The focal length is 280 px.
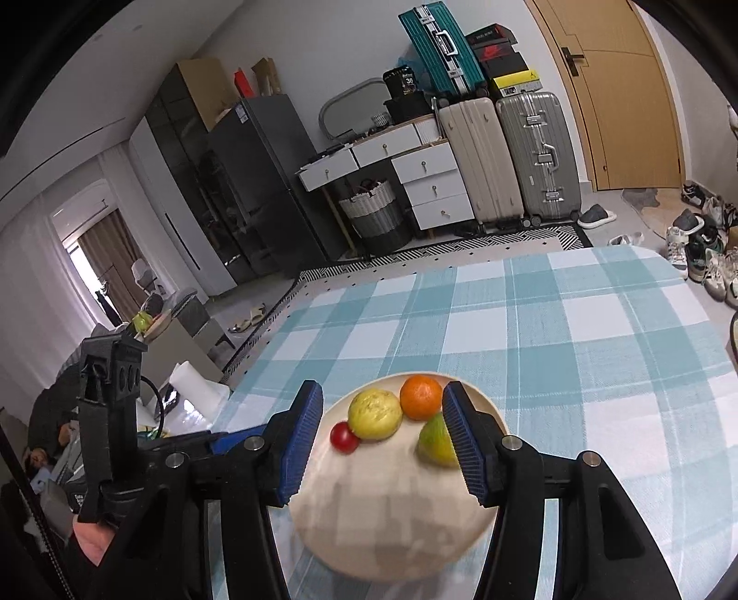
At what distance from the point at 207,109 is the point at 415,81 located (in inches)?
66.84

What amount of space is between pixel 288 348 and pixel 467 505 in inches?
15.11

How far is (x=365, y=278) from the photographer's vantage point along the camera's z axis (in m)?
1.68

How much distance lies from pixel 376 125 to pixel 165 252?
276.5 cm

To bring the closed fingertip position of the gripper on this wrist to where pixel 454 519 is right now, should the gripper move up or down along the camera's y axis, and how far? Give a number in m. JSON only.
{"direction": "down", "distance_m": 0.113}

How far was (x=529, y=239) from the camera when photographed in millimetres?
1297

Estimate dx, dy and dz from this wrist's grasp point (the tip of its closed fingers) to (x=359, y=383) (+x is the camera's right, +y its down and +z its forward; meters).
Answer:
(-0.030, 0.041, 0.207)

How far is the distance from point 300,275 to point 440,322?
6.412 ft

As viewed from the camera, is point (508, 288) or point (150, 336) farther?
point (150, 336)

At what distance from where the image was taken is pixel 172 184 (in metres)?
2.05

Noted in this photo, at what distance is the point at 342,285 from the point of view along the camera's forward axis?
5.668 feet

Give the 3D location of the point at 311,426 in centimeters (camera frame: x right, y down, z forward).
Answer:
(-2.8, 4.1, 10.2)

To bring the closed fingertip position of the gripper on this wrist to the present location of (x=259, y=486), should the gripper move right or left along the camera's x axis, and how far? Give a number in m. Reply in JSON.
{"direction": "left", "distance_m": 0.034}

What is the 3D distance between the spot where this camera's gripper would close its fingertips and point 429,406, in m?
0.12

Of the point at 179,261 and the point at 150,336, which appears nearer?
the point at 150,336

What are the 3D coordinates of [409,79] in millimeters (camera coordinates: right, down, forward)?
(145, -1304, 1130)

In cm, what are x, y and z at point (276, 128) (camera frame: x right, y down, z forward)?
(-76.0, -135.2, 157.6)

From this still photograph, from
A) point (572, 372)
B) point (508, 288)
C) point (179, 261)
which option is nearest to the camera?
point (572, 372)

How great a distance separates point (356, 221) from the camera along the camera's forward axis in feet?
5.81

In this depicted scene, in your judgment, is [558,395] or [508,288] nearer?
[558,395]

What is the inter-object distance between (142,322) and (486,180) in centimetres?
190.8

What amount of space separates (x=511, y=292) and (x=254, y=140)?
1954 millimetres

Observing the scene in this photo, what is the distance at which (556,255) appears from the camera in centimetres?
36.7

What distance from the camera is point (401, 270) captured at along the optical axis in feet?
5.17

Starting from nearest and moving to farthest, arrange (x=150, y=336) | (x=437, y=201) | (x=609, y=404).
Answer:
(x=609, y=404) < (x=150, y=336) < (x=437, y=201)

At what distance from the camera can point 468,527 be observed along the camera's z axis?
0.16 metres

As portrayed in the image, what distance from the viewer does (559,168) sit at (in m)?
1.10
